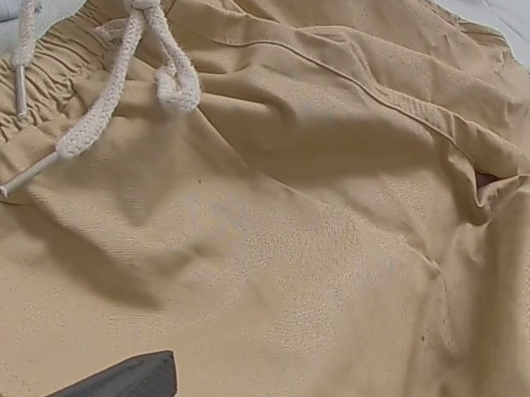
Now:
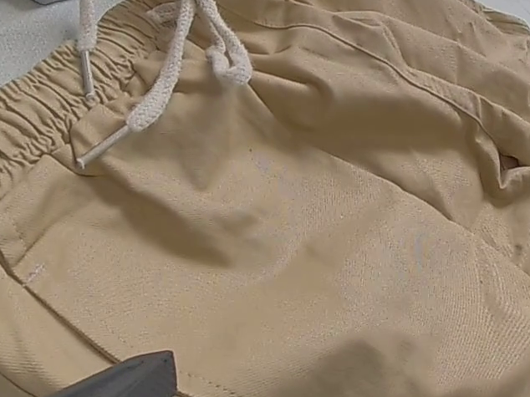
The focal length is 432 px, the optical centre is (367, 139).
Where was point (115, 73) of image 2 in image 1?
[53, 92]
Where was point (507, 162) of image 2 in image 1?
[483, 179]
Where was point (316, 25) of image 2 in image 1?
[278, 41]
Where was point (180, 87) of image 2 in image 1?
[122, 110]
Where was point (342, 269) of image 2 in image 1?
[305, 306]
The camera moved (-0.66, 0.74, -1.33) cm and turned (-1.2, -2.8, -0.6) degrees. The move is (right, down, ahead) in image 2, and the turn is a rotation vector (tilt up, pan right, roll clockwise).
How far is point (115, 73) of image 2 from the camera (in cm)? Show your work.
Match in image 1: (53, 92)
Lens distortion: too large to triangulate
Estimated depth ≈ 15.5 cm
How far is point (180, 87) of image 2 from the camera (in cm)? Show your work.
Match in image 1: (122, 110)
Lens distortion: too large to triangulate
Estimated depth ≈ 16.3 cm
